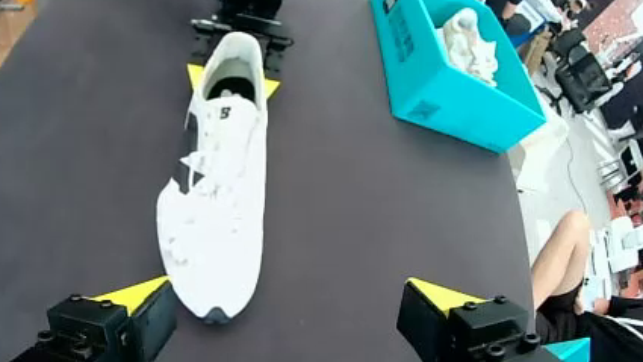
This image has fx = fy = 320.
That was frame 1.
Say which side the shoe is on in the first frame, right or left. Left
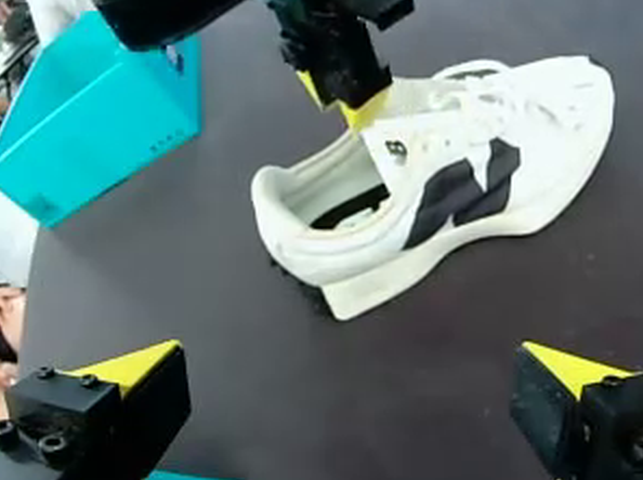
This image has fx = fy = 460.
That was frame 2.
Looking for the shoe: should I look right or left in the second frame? Right
